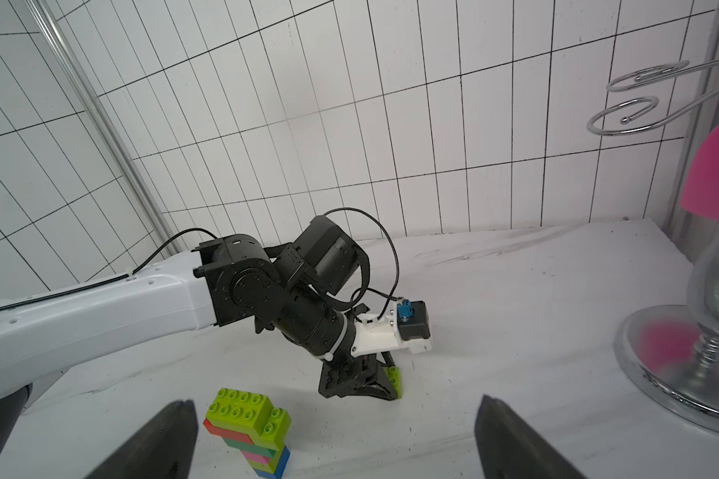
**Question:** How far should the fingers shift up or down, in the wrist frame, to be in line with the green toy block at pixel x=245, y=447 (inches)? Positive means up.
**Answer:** -10.2

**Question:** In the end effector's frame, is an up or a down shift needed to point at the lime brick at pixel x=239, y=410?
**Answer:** down

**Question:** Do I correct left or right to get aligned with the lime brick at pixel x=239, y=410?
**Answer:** left

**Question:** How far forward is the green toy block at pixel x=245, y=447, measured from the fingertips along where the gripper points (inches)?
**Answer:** 5.9

